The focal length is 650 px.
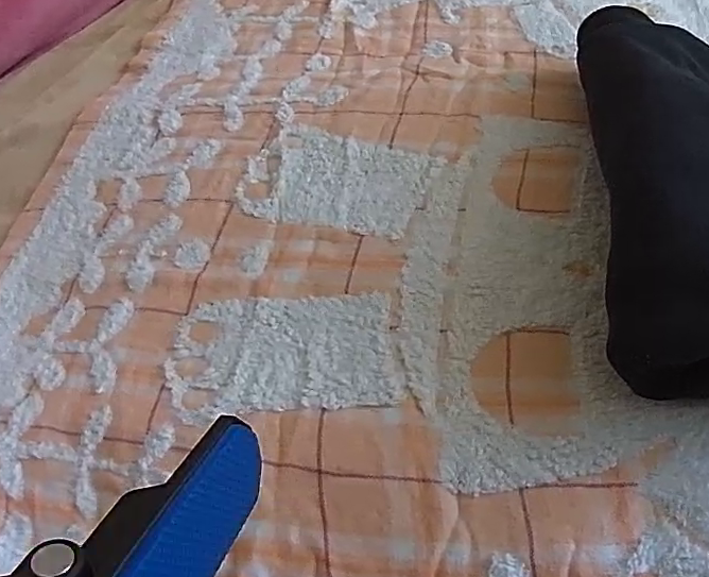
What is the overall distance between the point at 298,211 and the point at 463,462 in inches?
6.50

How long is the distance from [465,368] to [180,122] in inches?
10.02

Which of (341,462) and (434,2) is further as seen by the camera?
(434,2)

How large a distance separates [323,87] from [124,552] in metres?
0.375

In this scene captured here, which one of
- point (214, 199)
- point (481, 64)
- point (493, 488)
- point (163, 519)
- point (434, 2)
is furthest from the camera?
point (434, 2)

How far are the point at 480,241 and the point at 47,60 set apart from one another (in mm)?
432

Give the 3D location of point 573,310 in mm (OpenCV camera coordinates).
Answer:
(100, 11, 289)

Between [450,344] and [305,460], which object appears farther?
[450,344]

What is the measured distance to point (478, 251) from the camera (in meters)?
0.320

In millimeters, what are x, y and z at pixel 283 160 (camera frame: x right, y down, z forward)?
(-43, -73, 377)

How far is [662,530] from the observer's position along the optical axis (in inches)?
8.68

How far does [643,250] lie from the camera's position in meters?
0.235

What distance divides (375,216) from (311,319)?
0.070 meters

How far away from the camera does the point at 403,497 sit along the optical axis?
24.8cm

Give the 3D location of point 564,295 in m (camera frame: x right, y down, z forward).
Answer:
(0.098, 0.004, 0.296)

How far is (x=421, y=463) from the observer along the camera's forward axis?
255 mm

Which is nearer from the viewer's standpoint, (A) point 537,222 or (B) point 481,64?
(A) point 537,222

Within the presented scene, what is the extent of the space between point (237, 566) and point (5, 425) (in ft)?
0.463

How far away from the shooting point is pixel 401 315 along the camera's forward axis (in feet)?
0.998

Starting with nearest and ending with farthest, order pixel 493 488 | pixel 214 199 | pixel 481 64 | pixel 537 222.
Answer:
pixel 493 488
pixel 537 222
pixel 214 199
pixel 481 64

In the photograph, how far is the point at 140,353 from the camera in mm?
311

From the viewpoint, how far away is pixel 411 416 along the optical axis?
10.61 inches

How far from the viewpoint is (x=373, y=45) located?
444 mm
